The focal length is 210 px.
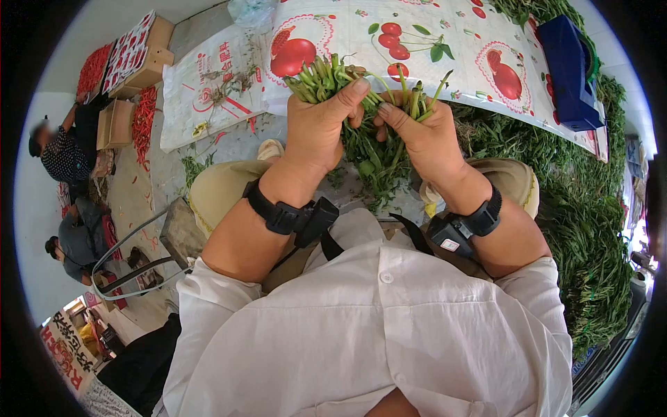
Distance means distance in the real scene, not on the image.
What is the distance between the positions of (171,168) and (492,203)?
45.36 inches

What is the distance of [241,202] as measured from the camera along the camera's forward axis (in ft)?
0.763

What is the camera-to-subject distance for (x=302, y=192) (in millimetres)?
221

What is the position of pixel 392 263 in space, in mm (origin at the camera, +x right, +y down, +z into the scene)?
(55, 55, 202)

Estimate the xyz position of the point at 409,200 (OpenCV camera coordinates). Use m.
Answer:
(0.257, -0.025, 0.737)

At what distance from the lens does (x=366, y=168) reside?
0.837 ft

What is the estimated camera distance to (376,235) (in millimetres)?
340

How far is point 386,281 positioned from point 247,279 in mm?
181

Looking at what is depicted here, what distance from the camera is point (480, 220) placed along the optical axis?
0.656 ft

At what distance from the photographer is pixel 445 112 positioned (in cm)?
17.7

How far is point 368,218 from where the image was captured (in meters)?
0.391

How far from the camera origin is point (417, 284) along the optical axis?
0.568ft

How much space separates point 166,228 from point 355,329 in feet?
3.537

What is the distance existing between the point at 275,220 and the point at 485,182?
0.237m

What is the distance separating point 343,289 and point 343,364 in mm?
70

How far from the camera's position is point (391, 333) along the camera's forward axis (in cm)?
15.1

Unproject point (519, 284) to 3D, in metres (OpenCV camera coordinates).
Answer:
(0.222, 0.094, 0.176)
